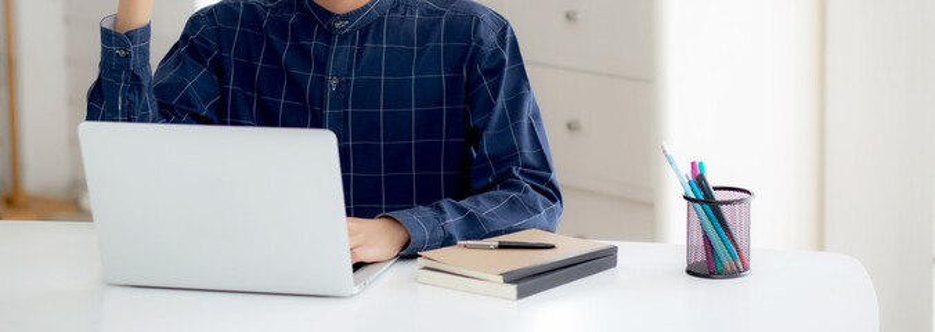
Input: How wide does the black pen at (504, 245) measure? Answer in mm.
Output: 8 mm
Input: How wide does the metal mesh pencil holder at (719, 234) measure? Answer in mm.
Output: 73 mm
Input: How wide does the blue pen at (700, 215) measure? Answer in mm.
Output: 7 mm
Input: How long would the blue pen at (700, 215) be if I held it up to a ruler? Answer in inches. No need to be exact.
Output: 7 in
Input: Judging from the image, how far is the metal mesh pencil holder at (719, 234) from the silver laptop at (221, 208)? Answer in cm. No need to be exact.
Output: 59 cm
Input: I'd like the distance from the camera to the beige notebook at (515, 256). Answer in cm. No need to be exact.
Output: 186 cm
